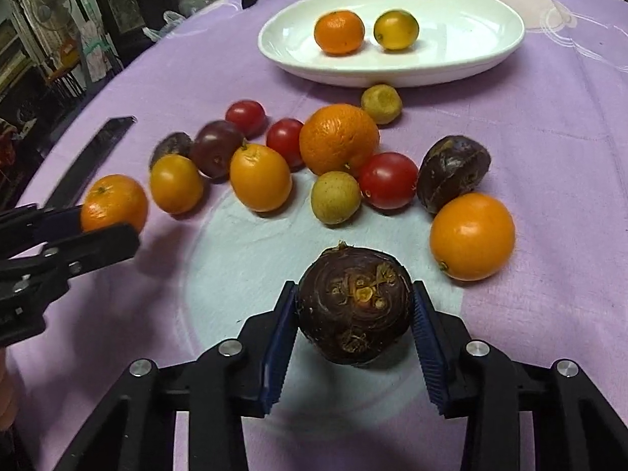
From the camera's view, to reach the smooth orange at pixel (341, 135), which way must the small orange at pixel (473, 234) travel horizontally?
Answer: left
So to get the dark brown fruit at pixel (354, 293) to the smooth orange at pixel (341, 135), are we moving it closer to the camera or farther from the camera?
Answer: farther
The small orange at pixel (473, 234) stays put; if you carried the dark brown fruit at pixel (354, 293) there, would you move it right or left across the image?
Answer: right
